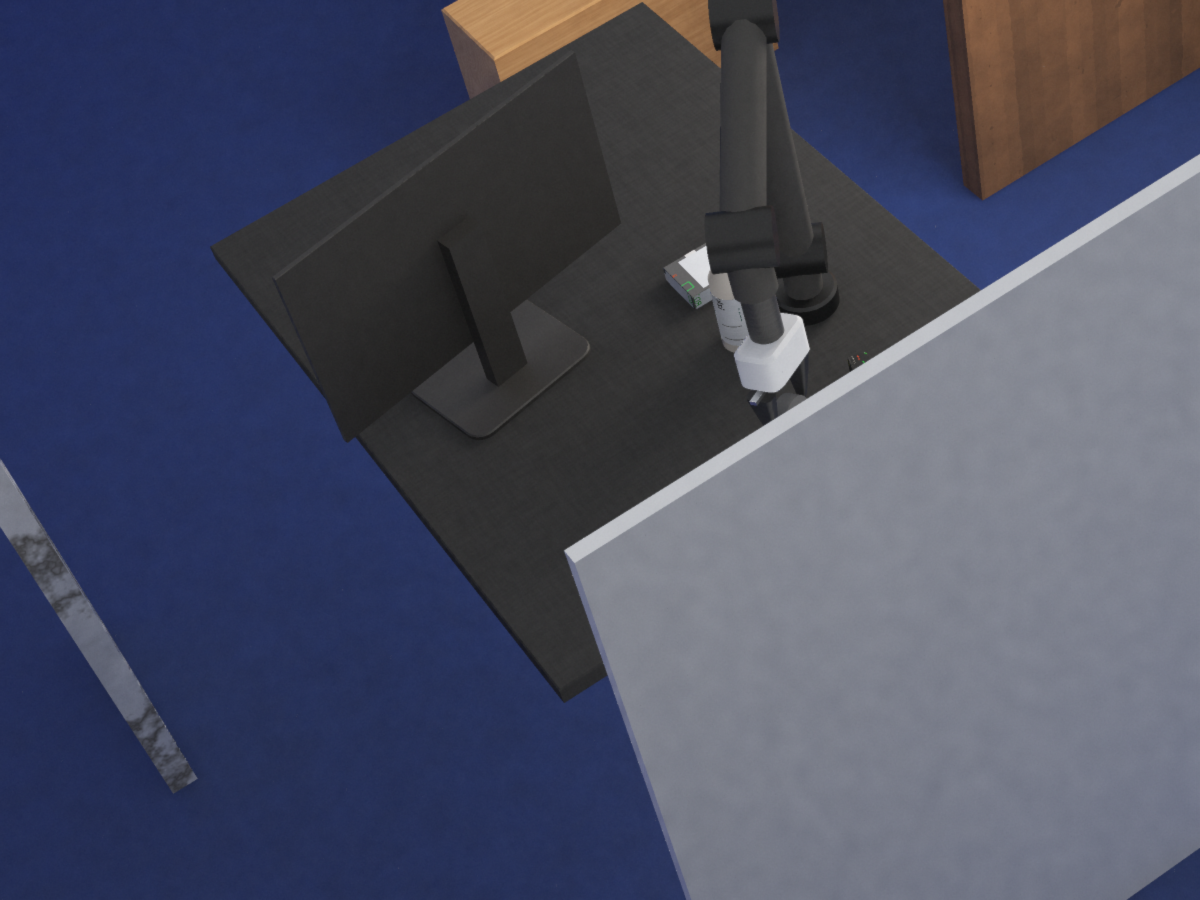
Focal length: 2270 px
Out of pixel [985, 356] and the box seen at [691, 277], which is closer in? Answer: pixel [985, 356]
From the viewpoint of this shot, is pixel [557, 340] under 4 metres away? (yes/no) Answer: yes
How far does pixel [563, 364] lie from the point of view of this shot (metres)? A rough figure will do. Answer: 3.1 metres
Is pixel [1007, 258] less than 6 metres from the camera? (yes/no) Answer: yes
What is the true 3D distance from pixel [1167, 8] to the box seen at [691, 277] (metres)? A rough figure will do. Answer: 1.6 metres
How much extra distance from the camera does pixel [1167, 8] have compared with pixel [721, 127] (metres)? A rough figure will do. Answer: 1.7 metres
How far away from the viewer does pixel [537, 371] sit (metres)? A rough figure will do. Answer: 3.1 metres
